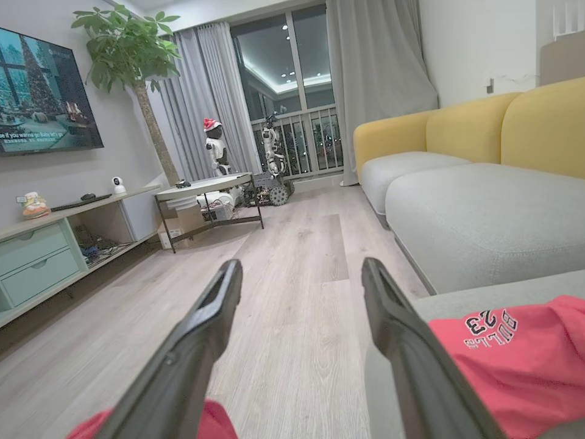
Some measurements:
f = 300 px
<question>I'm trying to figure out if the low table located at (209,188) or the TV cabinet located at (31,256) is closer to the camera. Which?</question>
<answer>the TV cabinet</answer>
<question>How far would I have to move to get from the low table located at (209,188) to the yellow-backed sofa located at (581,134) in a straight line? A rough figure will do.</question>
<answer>7 ft</answer>
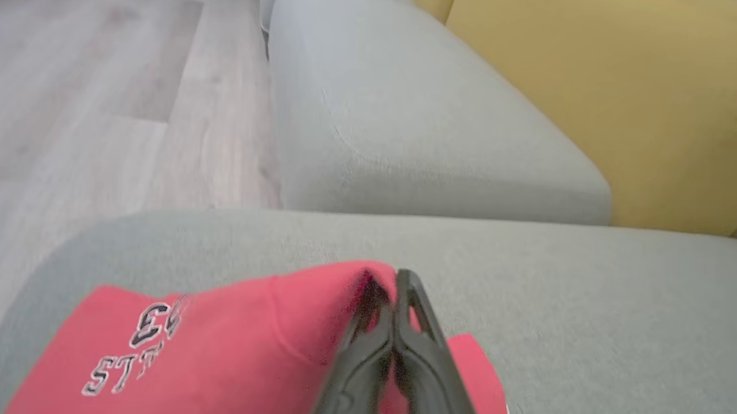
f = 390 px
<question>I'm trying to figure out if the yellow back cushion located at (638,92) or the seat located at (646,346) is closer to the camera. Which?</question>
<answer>the seat</answer>
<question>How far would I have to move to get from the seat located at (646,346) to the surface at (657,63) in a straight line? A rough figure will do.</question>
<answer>2 ft</answer>
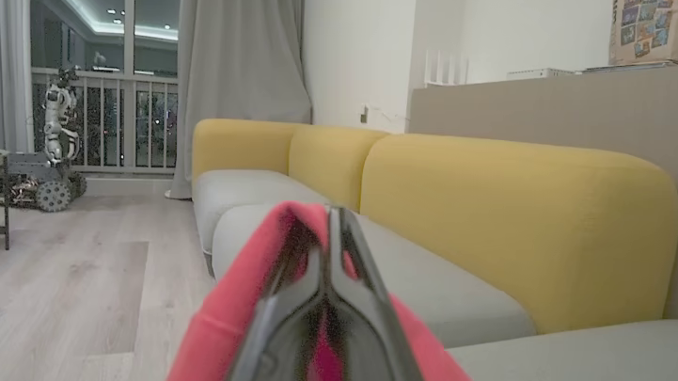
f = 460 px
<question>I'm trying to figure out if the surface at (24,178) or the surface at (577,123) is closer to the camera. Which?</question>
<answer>the surface at (577,123)</answer>
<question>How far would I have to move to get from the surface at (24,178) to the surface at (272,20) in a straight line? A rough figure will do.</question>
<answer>7 ft</answer>
